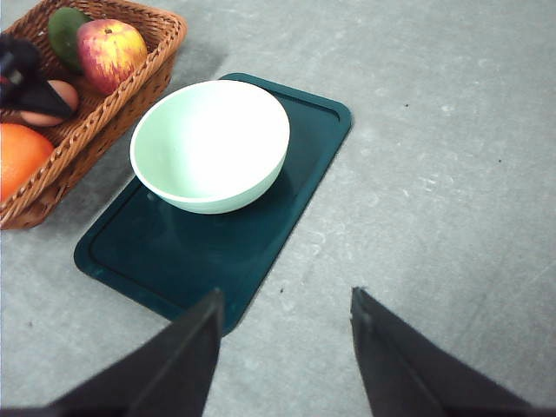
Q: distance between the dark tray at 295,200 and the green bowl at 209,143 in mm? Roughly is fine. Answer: 102 mm.
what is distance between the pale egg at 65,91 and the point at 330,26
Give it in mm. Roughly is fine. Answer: 314 mm.
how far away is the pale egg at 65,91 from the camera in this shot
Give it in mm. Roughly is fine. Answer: 399 mm.
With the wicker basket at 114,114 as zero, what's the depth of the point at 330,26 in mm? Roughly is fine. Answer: 132 mm.
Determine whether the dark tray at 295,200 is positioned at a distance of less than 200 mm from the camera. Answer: No.
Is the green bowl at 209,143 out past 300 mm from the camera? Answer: Yes.
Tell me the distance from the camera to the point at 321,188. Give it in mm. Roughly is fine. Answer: 369 mm.
